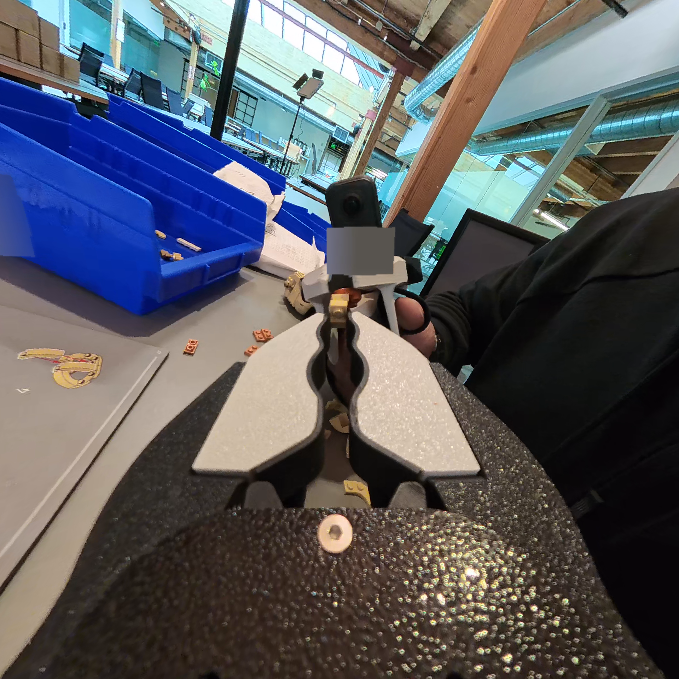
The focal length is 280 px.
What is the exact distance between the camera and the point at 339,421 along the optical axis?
24.3cm

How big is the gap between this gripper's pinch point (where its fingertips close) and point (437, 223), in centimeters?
457.9

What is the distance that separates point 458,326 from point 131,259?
0.338 m

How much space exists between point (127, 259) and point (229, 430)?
0.709 ft

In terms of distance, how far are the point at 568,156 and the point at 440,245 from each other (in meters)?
1.766

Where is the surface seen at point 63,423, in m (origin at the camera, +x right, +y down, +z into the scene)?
(-0.149, 0.045, 0.154)

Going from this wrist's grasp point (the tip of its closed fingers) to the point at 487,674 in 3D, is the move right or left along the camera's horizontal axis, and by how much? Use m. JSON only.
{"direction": "right", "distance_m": 0.020}

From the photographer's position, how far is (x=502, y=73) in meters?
1.321

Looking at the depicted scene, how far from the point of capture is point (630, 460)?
0.193 m

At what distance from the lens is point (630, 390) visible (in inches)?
7.81

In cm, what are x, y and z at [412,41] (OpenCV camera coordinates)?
(114.6, -465.7, 444.7)

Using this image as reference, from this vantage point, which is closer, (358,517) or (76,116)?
(358,517)

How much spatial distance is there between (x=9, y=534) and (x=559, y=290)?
43.4 centimetres

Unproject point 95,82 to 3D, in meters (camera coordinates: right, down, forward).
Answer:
(-3.561, -3.757, 4.160)

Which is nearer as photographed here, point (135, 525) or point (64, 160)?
point (135, 525)

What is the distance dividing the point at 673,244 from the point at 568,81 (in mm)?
3864

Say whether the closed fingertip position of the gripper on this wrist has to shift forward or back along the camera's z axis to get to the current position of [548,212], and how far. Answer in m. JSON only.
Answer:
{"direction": "forward", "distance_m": 4.560}

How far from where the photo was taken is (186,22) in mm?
4793

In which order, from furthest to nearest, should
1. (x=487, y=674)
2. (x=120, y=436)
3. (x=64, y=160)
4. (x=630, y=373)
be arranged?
(x=630, y=373), (x=64, y=160), (x=120, y=436), (x=487, y=674)

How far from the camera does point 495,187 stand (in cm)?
362.5

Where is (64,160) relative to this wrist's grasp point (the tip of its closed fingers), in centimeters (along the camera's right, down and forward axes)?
(-18.1, -10.8, 4.6)

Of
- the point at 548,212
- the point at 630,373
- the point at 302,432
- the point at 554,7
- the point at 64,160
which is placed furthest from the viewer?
the point at 548,212

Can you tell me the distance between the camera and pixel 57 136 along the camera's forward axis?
1.197 ft

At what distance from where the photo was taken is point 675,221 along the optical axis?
0.249m

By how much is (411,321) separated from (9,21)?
9.282ft

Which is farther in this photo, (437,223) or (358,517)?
(437,223)

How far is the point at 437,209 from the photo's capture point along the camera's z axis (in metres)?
4.188
